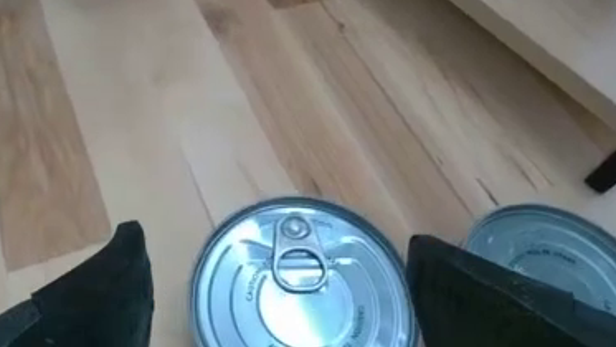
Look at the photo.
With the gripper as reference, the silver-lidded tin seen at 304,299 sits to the right.
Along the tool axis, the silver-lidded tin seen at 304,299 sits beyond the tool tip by 0.071 m.
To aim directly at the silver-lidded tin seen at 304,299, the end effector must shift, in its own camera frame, down.
